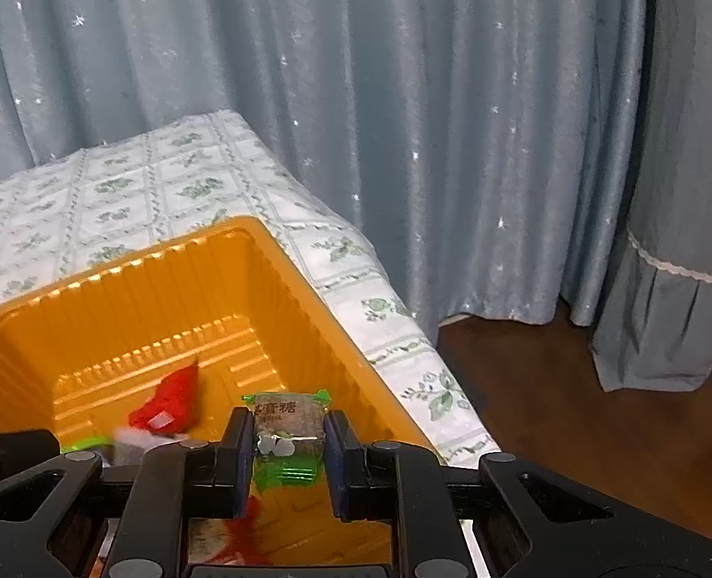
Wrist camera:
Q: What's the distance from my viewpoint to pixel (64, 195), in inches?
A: 23 in
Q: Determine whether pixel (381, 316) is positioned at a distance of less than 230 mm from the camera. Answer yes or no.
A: No
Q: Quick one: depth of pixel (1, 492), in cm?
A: 7 cm
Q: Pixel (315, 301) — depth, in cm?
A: 29 cm
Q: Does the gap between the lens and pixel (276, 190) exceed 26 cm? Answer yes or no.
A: Yes
